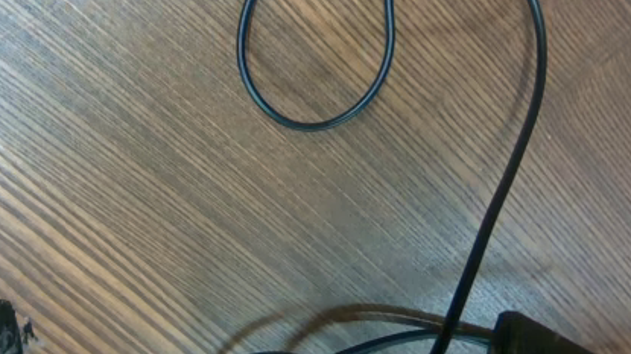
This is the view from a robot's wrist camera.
Input: Estimate depth: point <201, 233>.
a. 11.3 cm b. 21.8 cm
Output: b.
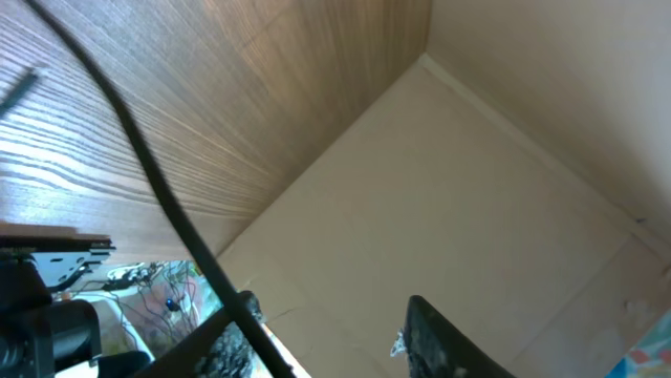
Input: Estimate depth: point <92, 74>.
a. 32.4 cm b. 45.7 cm c. 23.0 cm
Output: a.
